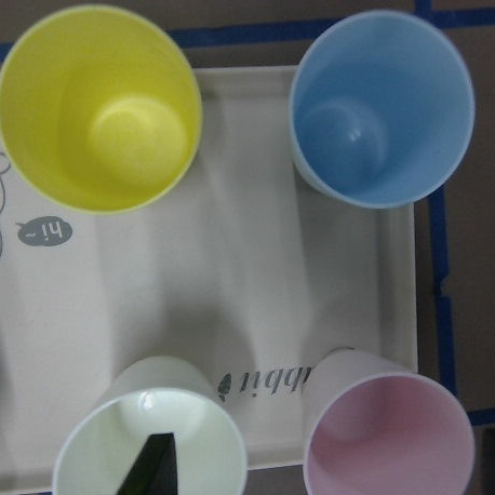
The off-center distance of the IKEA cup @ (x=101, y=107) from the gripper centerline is 0.11m to the left.
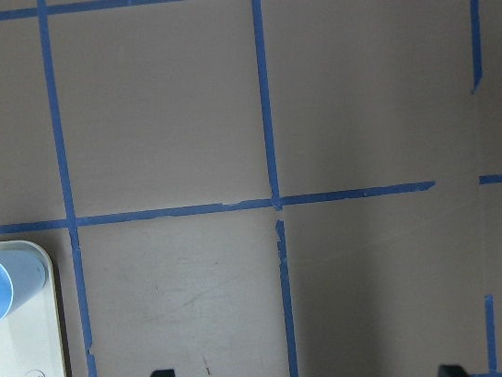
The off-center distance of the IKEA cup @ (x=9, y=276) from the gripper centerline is 0.27m to the left.
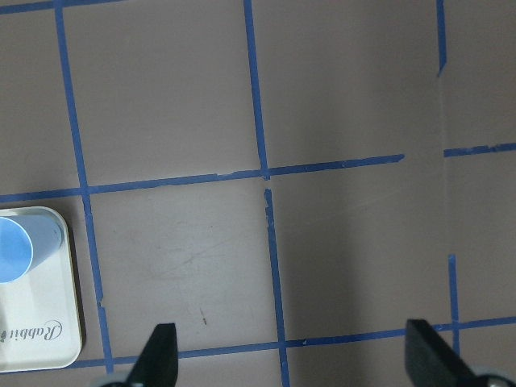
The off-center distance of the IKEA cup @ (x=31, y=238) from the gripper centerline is 0.27m to the left.
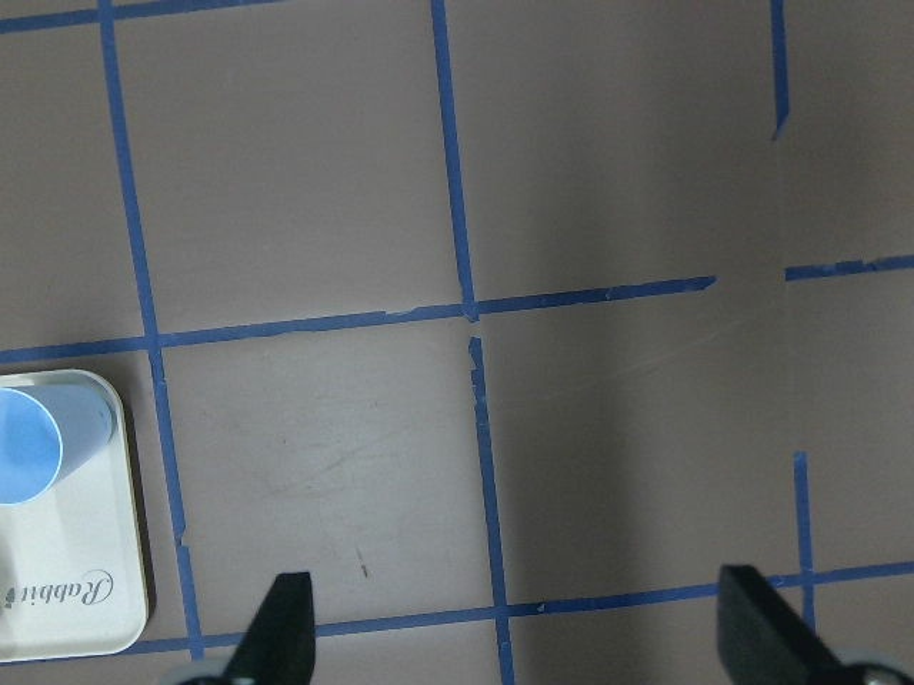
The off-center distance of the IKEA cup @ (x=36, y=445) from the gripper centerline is 0.31m to the left.
